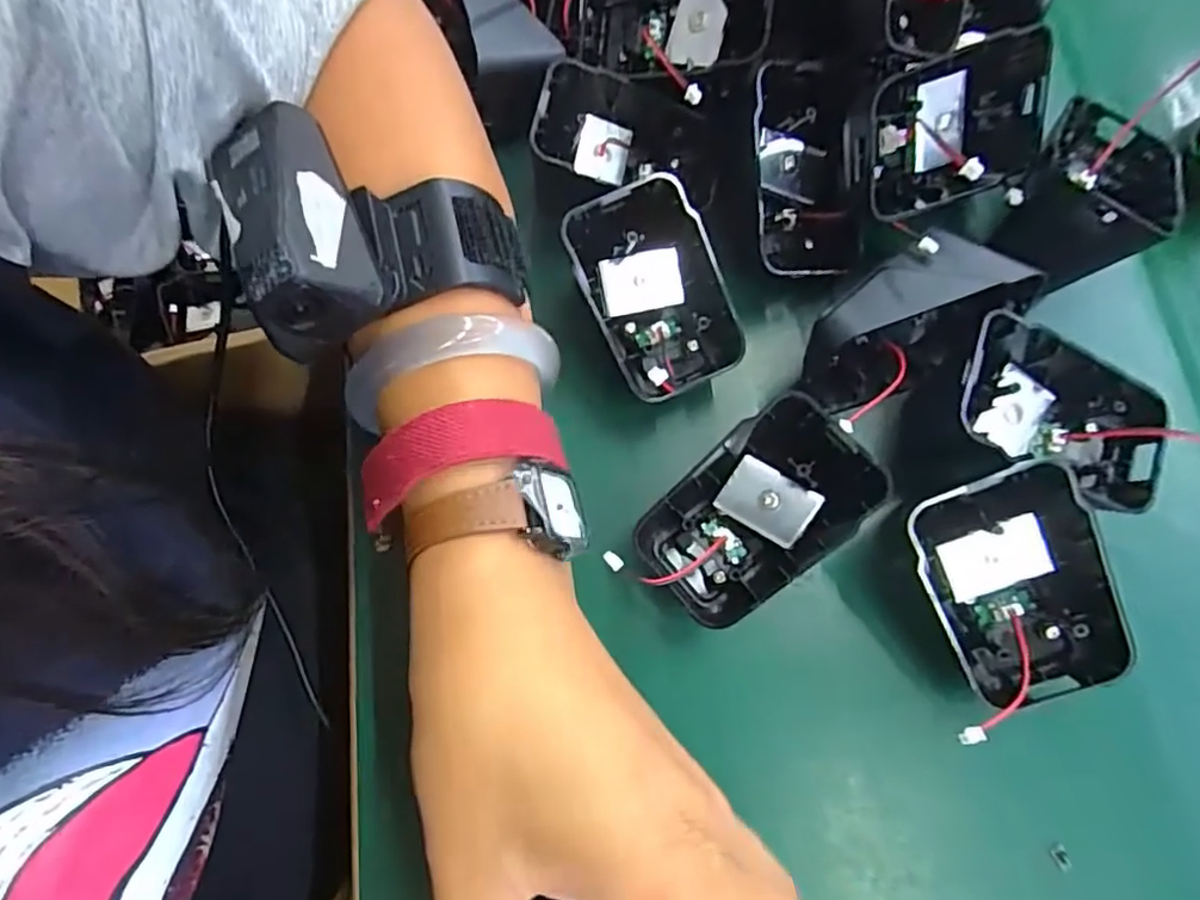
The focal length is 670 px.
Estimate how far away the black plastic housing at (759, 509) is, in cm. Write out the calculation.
Edge pixels: (675, 598), (849, 433)
Real size ≈ 7.5 cm
Apparent size = √((849 − 675)² + (598 − 433)²) = 240 px
Depth = focal length × real size ÷ apparent size = 670 × 7.5 ÷ 240 = 20.9 cm
